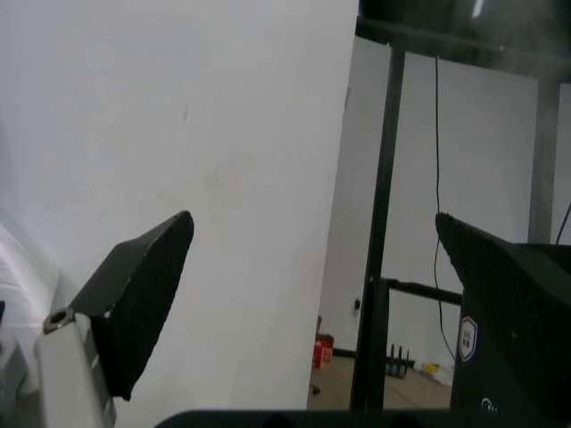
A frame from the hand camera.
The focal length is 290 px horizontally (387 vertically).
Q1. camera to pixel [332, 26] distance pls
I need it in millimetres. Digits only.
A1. 486

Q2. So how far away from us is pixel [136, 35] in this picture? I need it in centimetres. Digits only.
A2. 39.0

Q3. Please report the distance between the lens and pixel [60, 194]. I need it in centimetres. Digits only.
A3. 35.5

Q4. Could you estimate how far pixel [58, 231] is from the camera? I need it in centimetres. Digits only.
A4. 35.0

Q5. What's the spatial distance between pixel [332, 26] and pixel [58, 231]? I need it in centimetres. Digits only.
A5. 46.0

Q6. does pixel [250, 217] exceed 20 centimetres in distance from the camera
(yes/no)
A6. Yes.

